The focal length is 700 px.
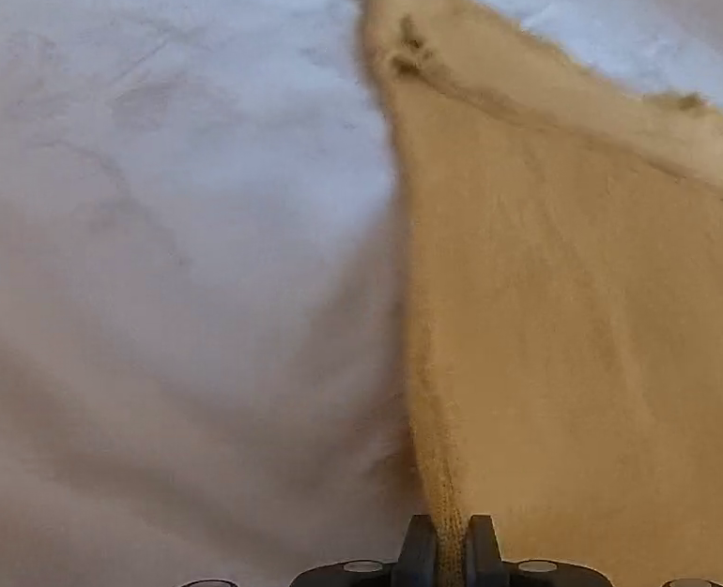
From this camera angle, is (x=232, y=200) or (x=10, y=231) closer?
(x=10, y=231)

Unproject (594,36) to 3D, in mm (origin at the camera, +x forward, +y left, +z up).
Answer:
(570, -199, 234)

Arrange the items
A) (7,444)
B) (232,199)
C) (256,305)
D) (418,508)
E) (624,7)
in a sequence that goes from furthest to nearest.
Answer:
1. (624,7)
2. (232,199)
3. (256,305)
4. (418,508)
5. (7,444)

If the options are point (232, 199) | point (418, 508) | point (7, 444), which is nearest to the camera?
point (7, 444)

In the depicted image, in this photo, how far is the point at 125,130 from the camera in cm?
24.4

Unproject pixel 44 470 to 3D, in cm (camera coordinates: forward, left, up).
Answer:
(14.6, 7.4, -3.8)

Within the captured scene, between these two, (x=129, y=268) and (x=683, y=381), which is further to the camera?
(x=683, y=381)

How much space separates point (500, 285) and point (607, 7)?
0.583m

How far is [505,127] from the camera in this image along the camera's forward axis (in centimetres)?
35.1

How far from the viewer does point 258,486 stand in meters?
0.163

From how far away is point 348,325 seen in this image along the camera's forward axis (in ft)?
0.692

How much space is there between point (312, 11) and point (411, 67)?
2.85 inches

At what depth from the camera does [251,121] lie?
0.902 ft

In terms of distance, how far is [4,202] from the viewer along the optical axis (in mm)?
199

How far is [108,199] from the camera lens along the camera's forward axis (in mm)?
215

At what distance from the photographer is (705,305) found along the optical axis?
294 millimetres

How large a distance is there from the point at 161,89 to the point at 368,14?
0.593ft

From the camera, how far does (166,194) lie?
0.226 m

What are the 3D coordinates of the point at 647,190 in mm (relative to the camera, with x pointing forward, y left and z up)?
(359, -154, 59)

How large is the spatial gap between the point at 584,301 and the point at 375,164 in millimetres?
100

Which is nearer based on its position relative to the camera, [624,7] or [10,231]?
[10,231]

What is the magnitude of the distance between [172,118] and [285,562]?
177 millimetres

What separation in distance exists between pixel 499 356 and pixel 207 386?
95 millimetres
